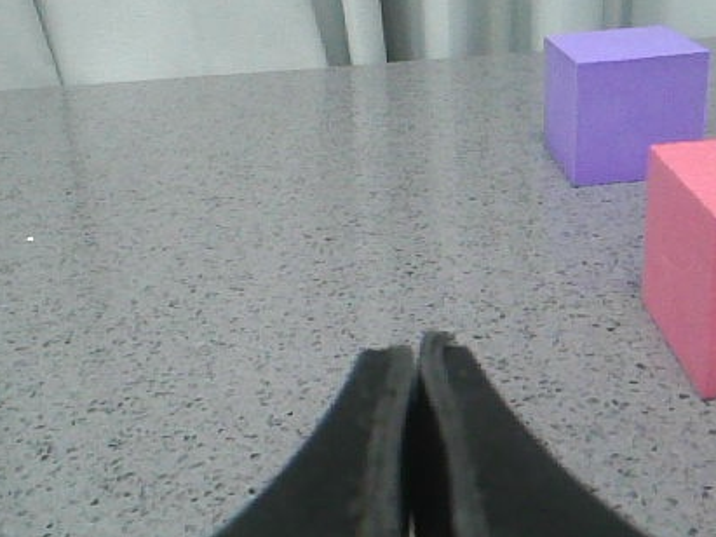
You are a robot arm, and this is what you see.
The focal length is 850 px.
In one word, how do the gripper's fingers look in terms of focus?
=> Blurry
distance camera the purple cube at (624,103)
I need it in mm.
=> 387 millimetres
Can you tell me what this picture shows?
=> Dark gripper fingers reach over a speckled grey surface with a purple block and a partly visible pinkish-red block on the right.
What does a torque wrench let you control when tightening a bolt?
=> How much turning force is applied
How broad is the purple cube at (624,103)? I need it in mm.
=> 80 millimetres
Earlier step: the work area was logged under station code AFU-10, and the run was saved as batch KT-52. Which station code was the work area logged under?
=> Station code AFU-10
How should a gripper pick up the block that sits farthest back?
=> Close the jaws gently on two opposite flat sides and lift it straight up.
